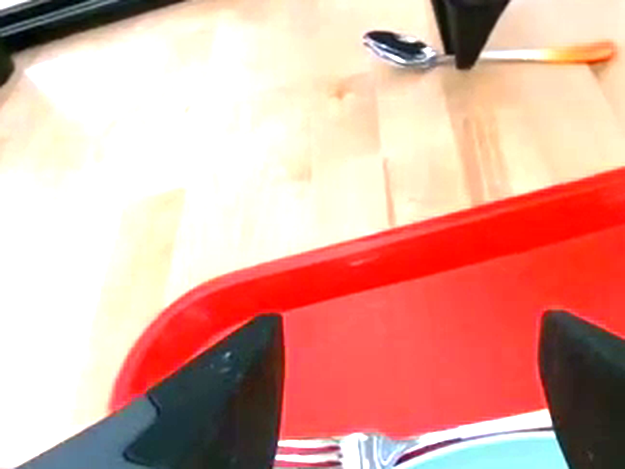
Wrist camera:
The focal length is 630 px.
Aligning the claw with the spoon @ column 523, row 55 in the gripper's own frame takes 105 mm right and 28 mm up.
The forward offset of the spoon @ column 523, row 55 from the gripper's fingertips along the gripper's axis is 345 mm.
